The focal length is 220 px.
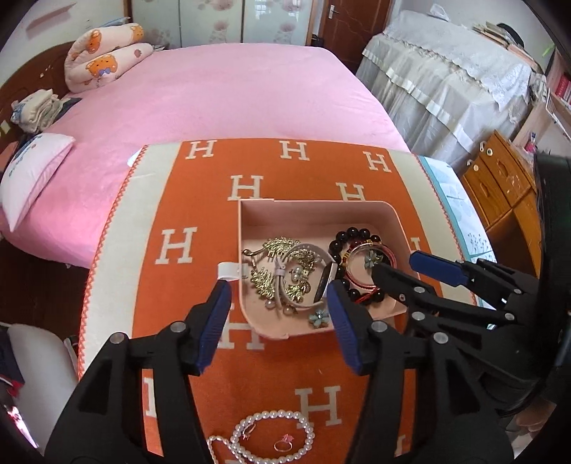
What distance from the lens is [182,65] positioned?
3.118 feet

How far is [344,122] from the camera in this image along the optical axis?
25.85 inches

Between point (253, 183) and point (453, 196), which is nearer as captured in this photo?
point (253, 183)

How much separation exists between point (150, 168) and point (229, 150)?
13.2 centimetres

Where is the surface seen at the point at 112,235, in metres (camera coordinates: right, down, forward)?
(-0.218, 0.014, 0.226)

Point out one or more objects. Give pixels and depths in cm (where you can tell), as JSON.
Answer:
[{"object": "small flower earring", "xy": [318, 317], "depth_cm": 19.9}, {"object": "pearl necklace", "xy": [271, 434]}, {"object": "pink tray", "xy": [314, 210], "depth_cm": 23.4}]

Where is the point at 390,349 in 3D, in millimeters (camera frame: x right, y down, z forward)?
(39, 44, 61)

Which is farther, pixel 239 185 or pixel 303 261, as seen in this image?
pixel 239 185

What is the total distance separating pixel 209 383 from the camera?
6.24 inches

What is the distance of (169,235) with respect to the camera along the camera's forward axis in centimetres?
23.8

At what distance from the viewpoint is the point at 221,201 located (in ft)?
0.892

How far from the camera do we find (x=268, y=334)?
18.5 centimetres

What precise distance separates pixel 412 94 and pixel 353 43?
217.3 cm

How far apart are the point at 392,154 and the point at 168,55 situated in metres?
1.714

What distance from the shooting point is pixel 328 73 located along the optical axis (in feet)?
3.144

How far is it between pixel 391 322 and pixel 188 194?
295 millimetres

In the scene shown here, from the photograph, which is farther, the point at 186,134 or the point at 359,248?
the point at 186,134

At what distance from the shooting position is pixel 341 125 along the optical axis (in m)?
0.644
